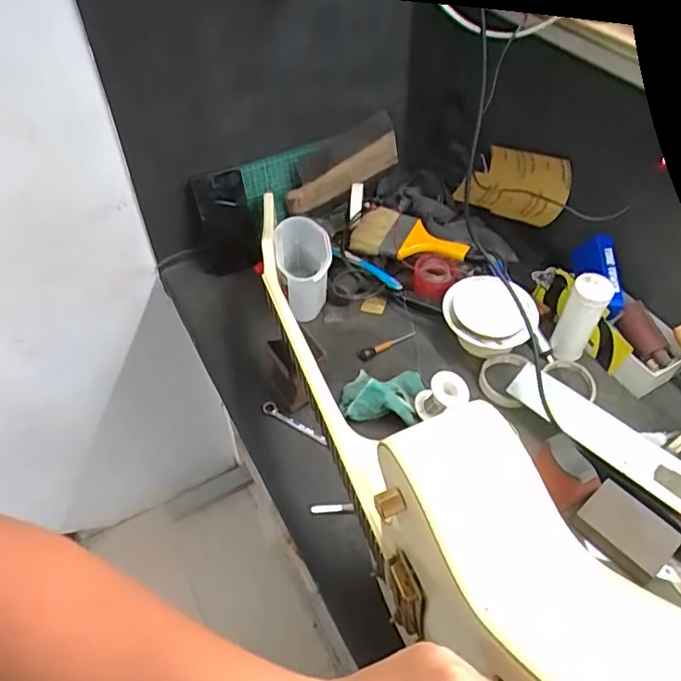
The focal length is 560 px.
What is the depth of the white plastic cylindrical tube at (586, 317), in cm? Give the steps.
Edges: (599, 274), (562, 361)
True size parallel to the image plane: about 13.4 cm
Apparent size = sqrt((599 - 562)^2 + (361 - 274)^2) = 95 px
Distance = focal length * true size / apparent size = 560 * 13.4 / 95 = 79.0 cm
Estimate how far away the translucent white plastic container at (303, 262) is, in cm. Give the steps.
Edges: (295, 215), (311, 321)
True size parallel to the image plane: about 16.6 cm
Apparent size = sqrt((311 - 295)^2 + (321 - 215)^2) = 107 px
Distance = focal length * true size / apparent size = 560 * 16.6 / 107 = 86.9 cm
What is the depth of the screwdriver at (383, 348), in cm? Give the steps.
Edges: (358, 355), (415, 334)
True size parallel to the image plane: about 9.2 cm
Apparent size = sqrt((415 - 358)^2 + (355 - 334)^2) = 61 px
Distance = focal length * true size / apparent size = 560 * 9.2 / 61 = 84.5 cm
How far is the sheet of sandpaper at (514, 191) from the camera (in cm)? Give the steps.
Edges: (472, 176), (570, 195)
True size parallel to the image plane: about 16.4 cm
Apparent size = sqrt((570 - 472)^2 + (195 - 176)^2) = 100 px
Distance = focal length * true size / apparent size = 560 * 16.4 / 100 = 91.8 cm
